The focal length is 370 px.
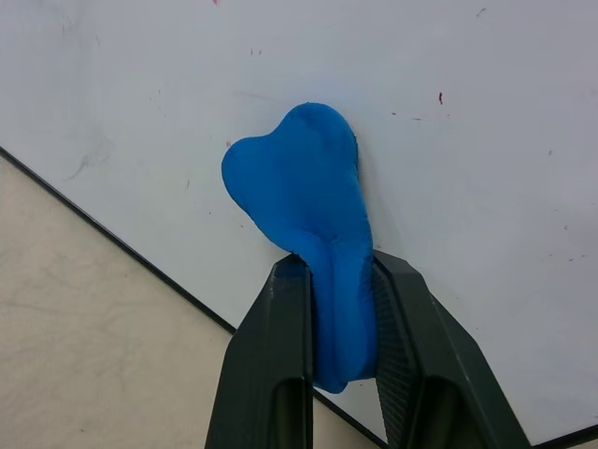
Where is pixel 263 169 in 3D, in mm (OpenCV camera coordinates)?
(-8, -14, 97)

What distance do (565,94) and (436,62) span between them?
28 mm

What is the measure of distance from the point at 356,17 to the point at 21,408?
158 mm

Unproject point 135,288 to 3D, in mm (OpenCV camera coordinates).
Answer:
(-65, 26, 150)

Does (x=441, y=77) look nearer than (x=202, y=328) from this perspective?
Yes

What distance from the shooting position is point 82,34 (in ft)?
0.37

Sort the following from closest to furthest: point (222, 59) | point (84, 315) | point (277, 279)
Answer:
point (277, 279)
point (222, 59)
point (84, 315)

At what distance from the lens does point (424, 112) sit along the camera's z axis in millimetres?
89

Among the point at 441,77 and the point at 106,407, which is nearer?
the point at 441,77

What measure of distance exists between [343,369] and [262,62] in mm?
80

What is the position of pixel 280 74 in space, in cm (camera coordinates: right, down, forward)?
(-0.4, -4.0, 9.9)

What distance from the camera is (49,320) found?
0.14 meters

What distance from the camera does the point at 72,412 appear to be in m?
0.13

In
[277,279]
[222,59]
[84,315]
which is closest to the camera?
[277,279]

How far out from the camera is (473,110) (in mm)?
85

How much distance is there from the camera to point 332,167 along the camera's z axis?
9.3 cm

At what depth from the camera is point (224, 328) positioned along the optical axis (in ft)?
0.49

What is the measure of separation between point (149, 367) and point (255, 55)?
0.385 ft

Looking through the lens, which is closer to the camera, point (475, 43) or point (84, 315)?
point (475, 43)

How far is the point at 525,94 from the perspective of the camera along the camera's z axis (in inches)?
3.17

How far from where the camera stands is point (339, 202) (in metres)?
0.09

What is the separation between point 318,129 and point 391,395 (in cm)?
6.3

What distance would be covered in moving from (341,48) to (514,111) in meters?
0.04
